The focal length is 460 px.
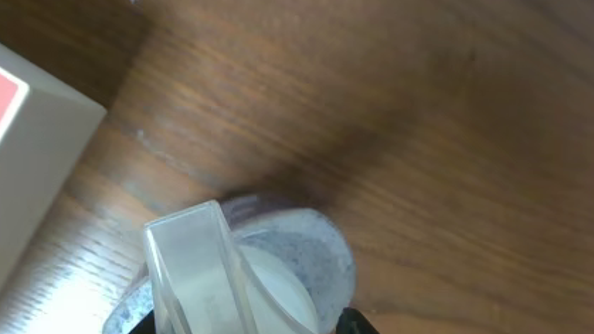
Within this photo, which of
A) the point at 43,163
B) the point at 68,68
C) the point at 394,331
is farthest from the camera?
the point at 394,331

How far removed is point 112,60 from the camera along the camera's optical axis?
0.237 metres

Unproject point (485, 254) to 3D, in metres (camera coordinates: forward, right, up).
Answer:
(0.265, 0.104, -0.049)

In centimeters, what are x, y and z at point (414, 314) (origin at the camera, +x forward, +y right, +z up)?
(26.2, 6.5, -8.3)

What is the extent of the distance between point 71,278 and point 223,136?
114 millimetres

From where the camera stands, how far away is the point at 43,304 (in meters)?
0.237

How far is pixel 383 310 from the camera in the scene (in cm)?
26.0

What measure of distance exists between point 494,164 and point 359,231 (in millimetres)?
83

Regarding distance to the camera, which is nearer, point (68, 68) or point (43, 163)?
point (43, 163)

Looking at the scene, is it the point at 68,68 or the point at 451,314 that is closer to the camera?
the point at 68,68

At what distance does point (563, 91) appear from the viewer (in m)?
0.267

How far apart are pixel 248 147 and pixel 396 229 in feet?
0.305

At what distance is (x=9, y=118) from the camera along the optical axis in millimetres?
146

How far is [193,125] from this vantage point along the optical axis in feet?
0.800

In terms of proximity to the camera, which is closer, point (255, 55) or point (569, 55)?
point (255, 55)

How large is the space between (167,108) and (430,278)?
0.564 feet

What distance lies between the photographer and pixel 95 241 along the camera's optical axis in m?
0.240

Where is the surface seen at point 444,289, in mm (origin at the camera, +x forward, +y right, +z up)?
(263, 81, -68)

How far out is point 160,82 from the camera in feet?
0.790

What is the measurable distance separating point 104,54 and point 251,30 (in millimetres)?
79

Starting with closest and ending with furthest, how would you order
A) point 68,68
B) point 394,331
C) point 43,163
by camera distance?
point 43,163, point 68,68, point 394,331

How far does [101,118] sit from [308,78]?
0.112 m

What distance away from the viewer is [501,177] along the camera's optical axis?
26.4 centimetres
